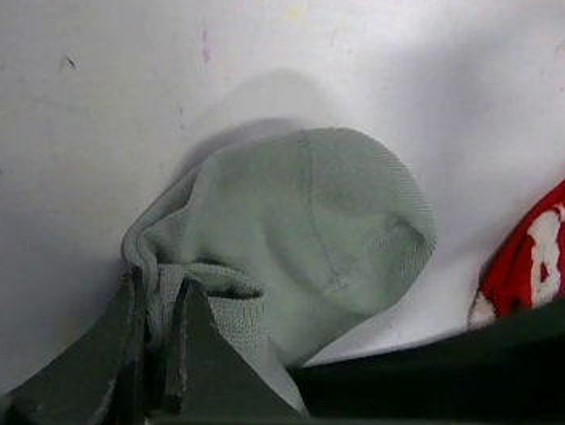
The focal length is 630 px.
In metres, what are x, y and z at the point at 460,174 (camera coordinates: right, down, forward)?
(0.070, -0.015, 0.263)

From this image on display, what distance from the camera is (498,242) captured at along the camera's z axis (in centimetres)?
31.3

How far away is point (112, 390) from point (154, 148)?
0.254 ft

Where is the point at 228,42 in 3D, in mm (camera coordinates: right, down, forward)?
(-13, -41, 153)

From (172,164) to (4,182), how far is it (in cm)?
4.3

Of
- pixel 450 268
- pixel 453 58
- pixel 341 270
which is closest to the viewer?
pixel 341 270

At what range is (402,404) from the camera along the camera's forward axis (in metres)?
0.177

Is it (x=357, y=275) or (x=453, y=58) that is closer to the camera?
(x=357, y=275)

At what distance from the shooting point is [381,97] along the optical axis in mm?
208

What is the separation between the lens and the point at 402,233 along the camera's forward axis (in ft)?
0.557

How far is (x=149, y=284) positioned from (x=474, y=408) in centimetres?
9.4

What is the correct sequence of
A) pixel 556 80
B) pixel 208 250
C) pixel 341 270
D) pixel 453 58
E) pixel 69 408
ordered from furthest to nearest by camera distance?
pixel 556 80 > pixel 453 58 > pixel 341 270 > pixel 208 250 > pixel 69 408

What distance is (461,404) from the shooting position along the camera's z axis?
17.2 cm

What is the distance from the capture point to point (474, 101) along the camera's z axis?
255 mm

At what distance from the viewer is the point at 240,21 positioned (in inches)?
6.07

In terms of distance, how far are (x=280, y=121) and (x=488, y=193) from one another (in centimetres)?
14.6

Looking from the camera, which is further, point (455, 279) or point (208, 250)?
point (455, 279)

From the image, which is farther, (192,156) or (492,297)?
(492,297)

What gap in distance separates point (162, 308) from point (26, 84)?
51 millimetres

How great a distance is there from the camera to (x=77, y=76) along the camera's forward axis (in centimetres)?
12.5

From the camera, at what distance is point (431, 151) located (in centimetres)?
24.1

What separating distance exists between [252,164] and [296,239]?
0.98 inches

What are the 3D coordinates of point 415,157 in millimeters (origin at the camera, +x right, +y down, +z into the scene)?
(47, -19, 234)
